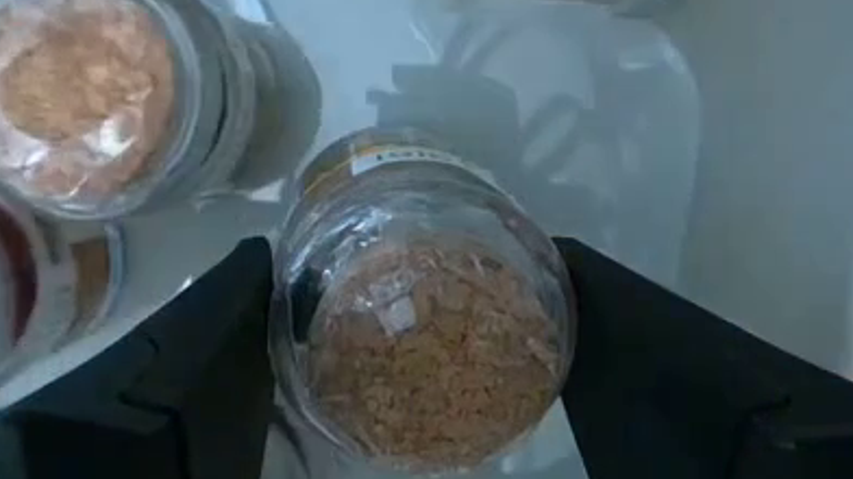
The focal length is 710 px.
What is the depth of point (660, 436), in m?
0.072
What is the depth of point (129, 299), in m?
0.155
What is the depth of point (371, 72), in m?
0.150
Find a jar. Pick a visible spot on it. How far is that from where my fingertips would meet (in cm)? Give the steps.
Where the fingertips would meet: at (410, 282), depth ≈ 11.0 cm
Jar: at (423, 314), depth ≈ 7.9 cm
Ahead = object depth - fingertip depth = 7.9 - 11.0 = -3.1 cm
Right of the fingertips ≈ -0.1 cm
Down from the fingertips ≈ -0.2 cm
Distance = √(ahead² + right² + down²) = √((-3.1)² + (-0.1)² + (-0.2)²) = 3.1 cm
